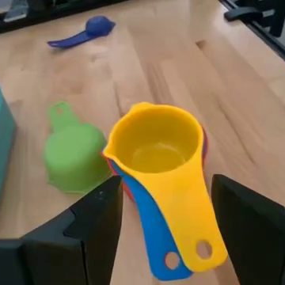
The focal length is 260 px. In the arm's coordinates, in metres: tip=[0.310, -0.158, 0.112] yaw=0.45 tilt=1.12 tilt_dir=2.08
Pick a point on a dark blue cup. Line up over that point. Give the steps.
Dark blue cup: at (151, 237)
Where the gripper would land: (172, 253)
Error right in the picture: about -0.013 m
Error up in the picture: about 0.011 m
Picture right, in the arm's axes = (cos(yaw), sin(yaw)) = (cos(0.45), sin(0.45)) = (0.900, 0.435)
Picture up, in the arm's axes = (-sin(yaw), cos(yaw)) = (-0.435, 0.900)
Move = error right * picture right + error up * picture up = -0.013 * (0.900, 0.435) + 0.011 * (-0.435, 0.900) = (-0.016, 0.004) m
New position = tip + move = (0.310, -0.158) + (-0.016, 0.004) = (0.294, -0.154) m
Length of the move = sqrt((-0.016)^2 + 0.004^2) = 0.016 m
Lined up before moving (within 0.02 m)? 0.016 < 0.02, so yes
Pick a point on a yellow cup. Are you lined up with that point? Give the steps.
Yellow cup: at (158, 154)
Where the gripper would land: (172, 253)
Error right in the picture: about -0.005 m
Error up in the picture: about 0.098 m
Picture right, in the arm's axes = (cos(yaw), sin(yaw)) = (cos(0.45), sin(0.45)) = (0.900, 0.435)
Picture up, in the arm's axes = (-sin(yaw), cos(yaw)) = (-0.435, 0.900)
Move = error right * picture right + error up * picture up = -0.005 * (0.900, 0.435) + 0.098 * (-0.435, 0.900) = (-0.047, 0.086) m
New position = tip + move = (0.310, -0.158) + (-0.047, 0.086) = (0.263, -0.072) m
Length of the move = sqrt((-0.047)^2 + 0.086^2) = 0.098 m
Lined up (within 0.02 m)? 0.098 >= 0.02, so no
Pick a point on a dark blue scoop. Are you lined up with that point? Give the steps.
Dark blue scoop: at (98, 27)
Where the gripper would land: (172, 253)
Error right in the picture: about -0.099 m
Error up in the picture: about 0.422 m
Picture right, in the arm's axes = (cos(yaw), sin(yaw)) = (cos(0.45), sin(0.45)) = (0.900, 0.435)
Picture up, in the arm's axes = (-sin(yaw), cos(yaw)) = (-0.435, 0.900)
Move = error right * picture right + error up * picture up = -0.099 * (0.900, 0.435) + 0.422 * (-0.435, 0.900) = (-0.273, 0.337) m
New position = tip + move = (0.310, -0.158) + (-0.273, 0.337) = (0.037, 0.179) m
Length of the move = sqrt((-0.273)^2 + 0.337^2) = 0.434 m
Lined up (within 0.02 m)? 0.434 >= 0.02, so no
